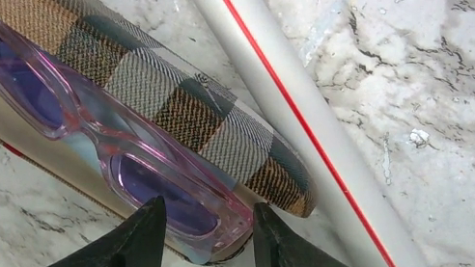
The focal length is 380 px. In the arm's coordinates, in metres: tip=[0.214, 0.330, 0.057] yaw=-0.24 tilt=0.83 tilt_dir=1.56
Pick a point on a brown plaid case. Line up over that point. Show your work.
Brown plaid case: pixel (89, 37)
Where the gripper would land: (208, 211)
Gap right in the picture: about -0.018 m
Gap up in the picture: about 0.058 m
Picture right, in the arm's axes = (cos(yaw), sin(yaw)) = (cos(-0.24), sin(-0.24)) = (0.971, -0.238)
Picture up, in the arm's axes = (-sin(yaw), cos(yaw)) = (0.238, 0.971)
Move = gap right * picture right + gap up * picture up = -0.018 * (0.971, -0.238) + 0.058 * (0.238, 0.971) = (-0.004, 0.061) m
Target = tip + move = (0.214, 0.330) + (-0.004, 0.061) = (0.210, 0.391) m
Distance to move = sqrt((-0.004)^2 + 0.061^2) = 0.061 m
Already lined up (within 0.02 m)? 0.061 >= 0.02, so no
